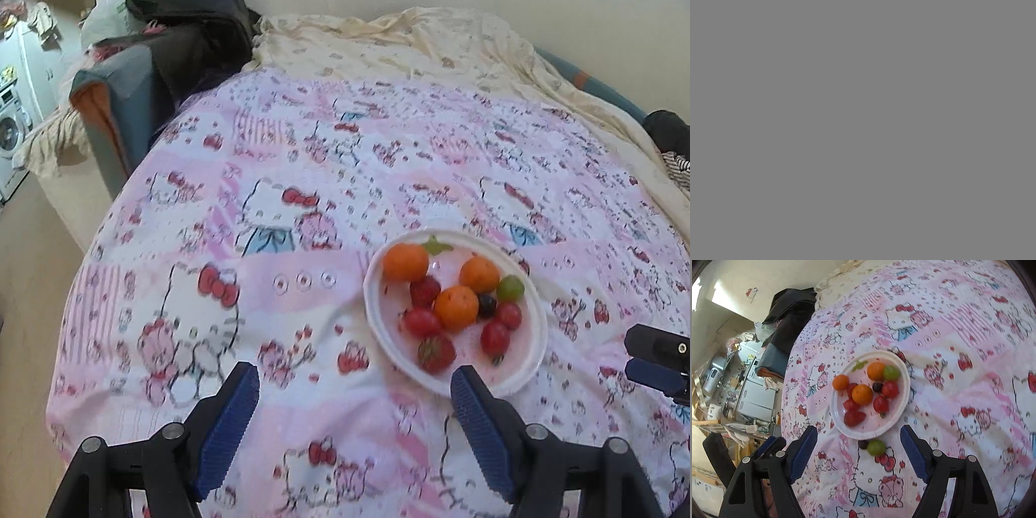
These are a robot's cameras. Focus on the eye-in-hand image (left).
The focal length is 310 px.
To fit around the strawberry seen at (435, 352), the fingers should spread 3.4 cm.
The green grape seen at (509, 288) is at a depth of 30.3 cm.
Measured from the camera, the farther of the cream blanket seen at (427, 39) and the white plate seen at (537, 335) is the cream blanket.
